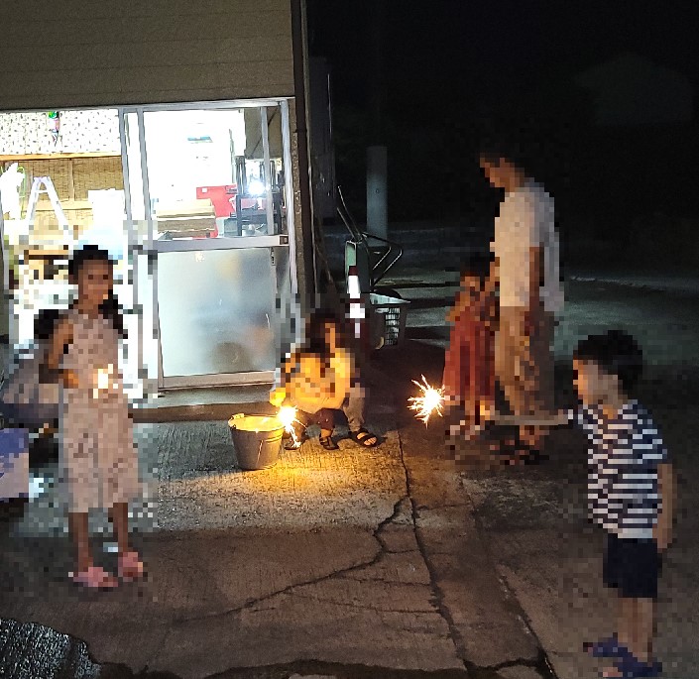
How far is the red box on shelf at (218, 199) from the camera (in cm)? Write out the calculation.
Edges: (196, 193), (236, 193)
Actual span ≈ 34.3 cm
Span in the image = 236 - 196 = 40 px
Focal length ≈ 1000 px
Depth = focal length * actual span / span in the image = 1000 * 34.3 / 40 = 857.5 cm
